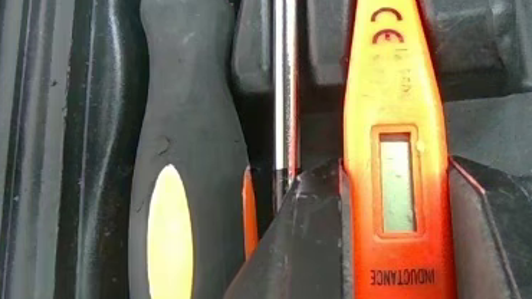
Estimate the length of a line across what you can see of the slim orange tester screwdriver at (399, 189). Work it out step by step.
Actual size ≈ 1.6 cm
Endpoints: (350, 191), (448, 188)
Size in pixels = √((448 − 350)² + (191 − 188)²) = 98 px
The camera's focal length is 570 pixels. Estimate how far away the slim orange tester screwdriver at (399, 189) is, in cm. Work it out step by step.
Distance = focal length × actual size / size in pixels = 570 × 1.6 / 98 = 9.3 cm
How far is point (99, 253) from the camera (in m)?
0.109
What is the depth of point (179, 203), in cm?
10.4
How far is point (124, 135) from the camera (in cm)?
11.5
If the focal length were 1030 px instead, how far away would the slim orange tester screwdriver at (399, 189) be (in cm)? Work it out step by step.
Distance = focal length × actual size / size in pixels = 1030 × 1.6 / 98 = 16.8 cm
